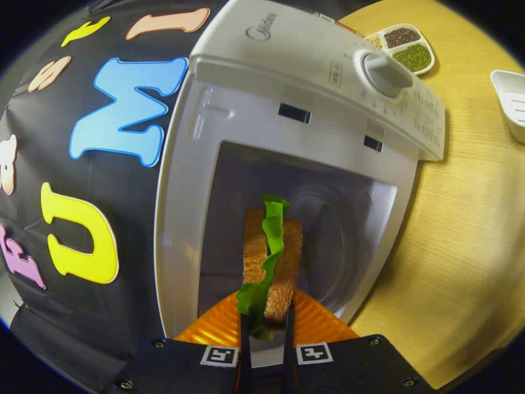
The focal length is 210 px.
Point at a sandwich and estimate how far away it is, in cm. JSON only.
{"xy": [271, 231], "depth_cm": 11.2}
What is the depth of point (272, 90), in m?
0.100
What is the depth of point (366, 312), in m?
0.227
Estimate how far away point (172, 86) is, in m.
0.399
